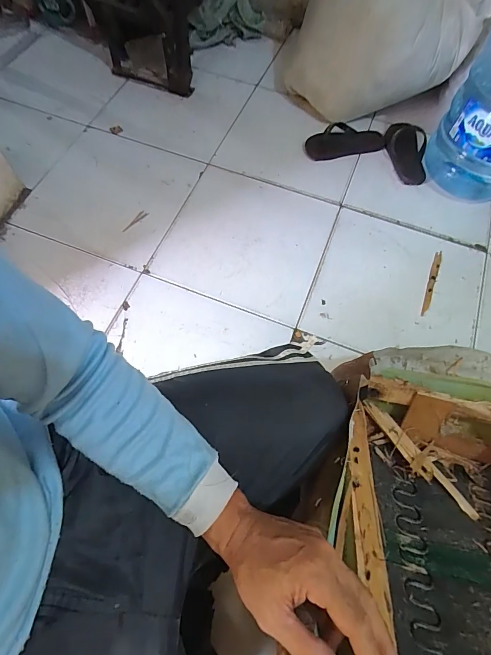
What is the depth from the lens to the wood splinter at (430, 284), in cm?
89.9
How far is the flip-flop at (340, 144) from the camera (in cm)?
110.6
